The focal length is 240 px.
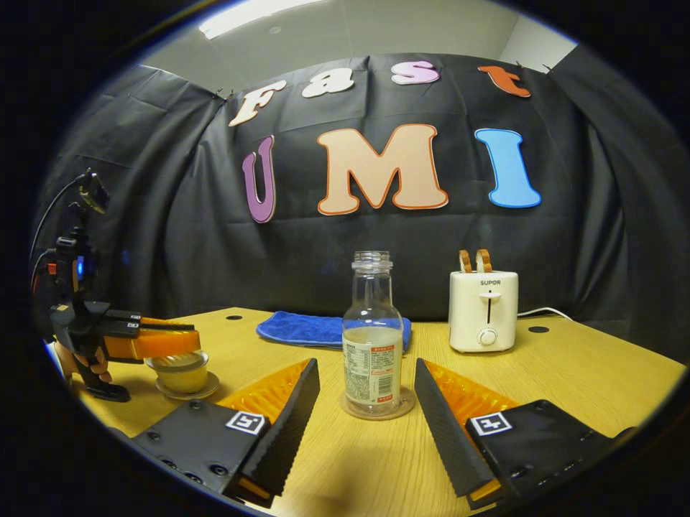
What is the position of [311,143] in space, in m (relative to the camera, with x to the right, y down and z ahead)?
(-0.129, -0.458, 0.715)

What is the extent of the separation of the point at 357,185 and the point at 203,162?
924 mm

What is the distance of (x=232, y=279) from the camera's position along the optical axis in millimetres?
856

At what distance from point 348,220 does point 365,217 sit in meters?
0.053

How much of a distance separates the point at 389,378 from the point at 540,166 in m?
0.718

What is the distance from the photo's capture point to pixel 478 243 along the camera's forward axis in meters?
0.529

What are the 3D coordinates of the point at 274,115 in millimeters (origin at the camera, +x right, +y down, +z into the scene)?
(-340, -723, 812)

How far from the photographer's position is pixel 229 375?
29.8 cm

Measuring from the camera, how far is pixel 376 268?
221 mm

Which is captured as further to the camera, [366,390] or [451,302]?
[451,302]

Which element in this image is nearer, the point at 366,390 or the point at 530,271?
the point at 366,390

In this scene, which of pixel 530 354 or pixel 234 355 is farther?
pixel 234 355

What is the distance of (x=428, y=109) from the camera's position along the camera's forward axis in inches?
22.08

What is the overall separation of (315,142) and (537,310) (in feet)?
3.038

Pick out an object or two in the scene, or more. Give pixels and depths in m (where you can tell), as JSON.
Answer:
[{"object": "round coaster", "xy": [402, 411], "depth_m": 0.208}, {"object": "white toaster", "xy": [484, 310], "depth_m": 0.326}, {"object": "uncapped water bottle", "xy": [371, 345]}, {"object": "teacup", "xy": [182, 375]}]

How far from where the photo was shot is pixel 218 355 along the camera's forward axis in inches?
14.82

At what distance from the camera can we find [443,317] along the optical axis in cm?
57.5

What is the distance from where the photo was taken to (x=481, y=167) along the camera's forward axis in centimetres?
51.1
